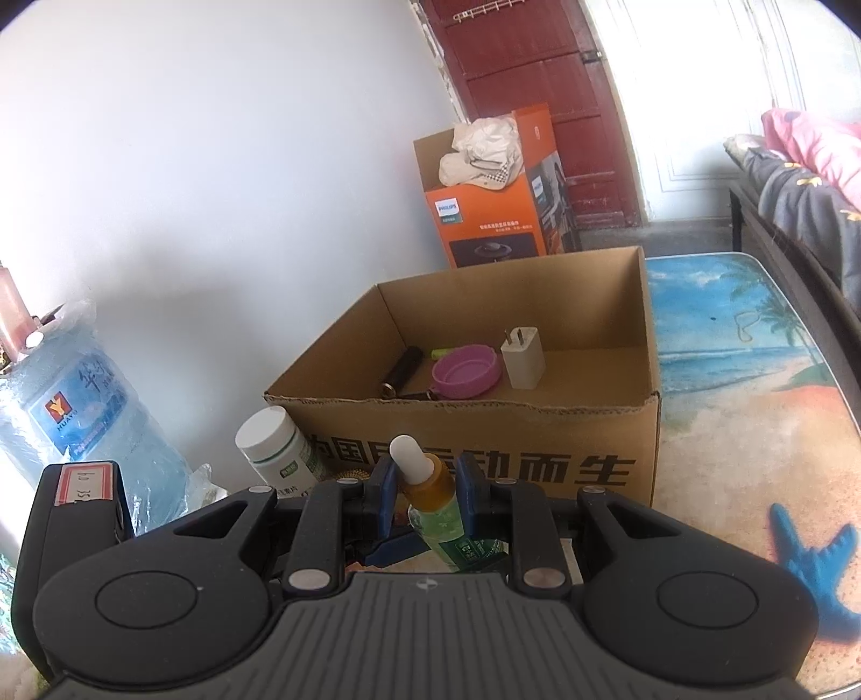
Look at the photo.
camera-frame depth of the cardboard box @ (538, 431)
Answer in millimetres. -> 214
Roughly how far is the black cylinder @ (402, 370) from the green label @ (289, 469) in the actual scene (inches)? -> 8.1
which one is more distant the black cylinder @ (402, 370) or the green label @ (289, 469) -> black cylinder
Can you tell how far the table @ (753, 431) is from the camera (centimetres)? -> 23.6
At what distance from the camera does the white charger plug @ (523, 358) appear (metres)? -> 0.362
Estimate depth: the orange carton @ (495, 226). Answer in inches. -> 52.2
